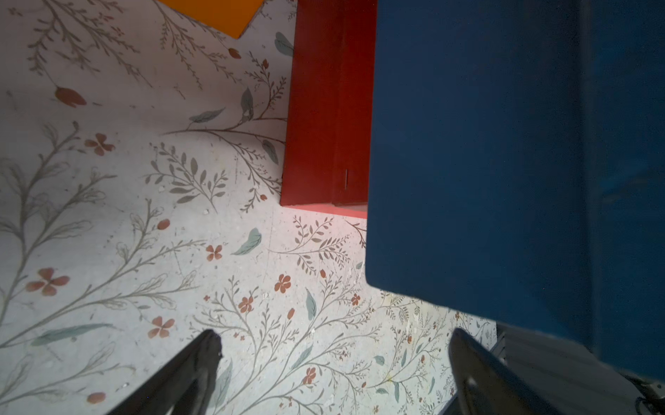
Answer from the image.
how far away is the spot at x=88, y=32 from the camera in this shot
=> Roughly 0.139 meters.
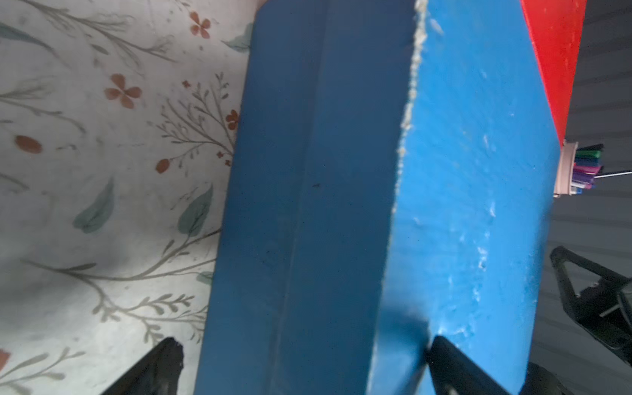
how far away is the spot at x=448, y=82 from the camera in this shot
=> Roughly 0.083 meters.
